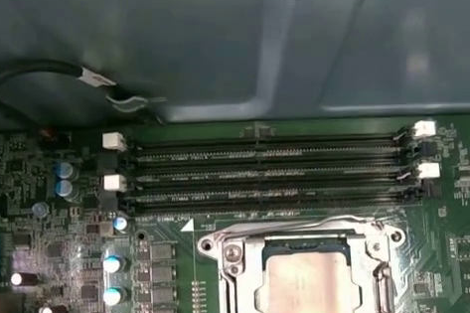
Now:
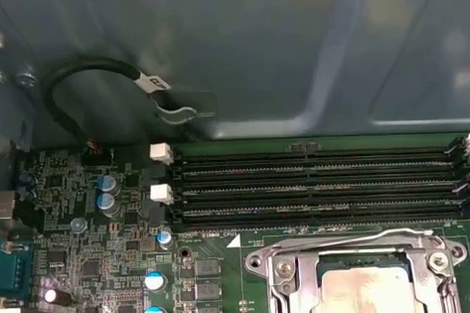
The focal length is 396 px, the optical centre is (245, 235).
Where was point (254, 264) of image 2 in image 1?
[206, 247]
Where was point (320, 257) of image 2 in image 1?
[266, 242]
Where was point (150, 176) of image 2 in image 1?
[104, 165]
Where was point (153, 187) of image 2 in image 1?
[106, 177]
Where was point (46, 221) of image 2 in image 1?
[9, 205]
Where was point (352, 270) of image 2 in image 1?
[295, 255]
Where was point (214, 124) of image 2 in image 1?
[167, 108]
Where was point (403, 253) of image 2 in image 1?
[345, 239]
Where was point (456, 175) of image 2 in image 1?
[402, 162]
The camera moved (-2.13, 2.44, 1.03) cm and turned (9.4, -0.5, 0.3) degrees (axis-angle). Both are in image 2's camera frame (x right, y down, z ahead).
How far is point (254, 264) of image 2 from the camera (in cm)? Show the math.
Match in image 1: (206, 247)
Lens distortion: small
Without the rotation = (206, 247) rotated by (-9.4, 0.5, -0.3) degrees = (209, 313)
Shift in y = 313 - 264 = 49 px
Pixels from centre = 313 - 235 = 78 px
Depth = (focal length * move down - pixels from centre * move ahead) / shift = (396 * 2.44 - 78 * 1.03) / 49 = (966.24 - 80.34) / 49 = 885.9 / 49 = 18.1 cm
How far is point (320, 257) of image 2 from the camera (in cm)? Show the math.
Match in image 1: (266, 242)
Lens distortion: small
Without the rotation = (266, 242) rotated by (-9.4, 0.5, -0.3) degrees = (270, 308)
Shift in y = 308 - 257 = 51 px
Pixels from centre = 308 - 235 = 73 px
Depth = (focal length * move down - pixels from centre * move ahead) / shift = (396 * 2.44 - 73 * 1.03) / 51 = (966.24 - 75.19) / 51 = 891.05 / 51 = 17.5 cm
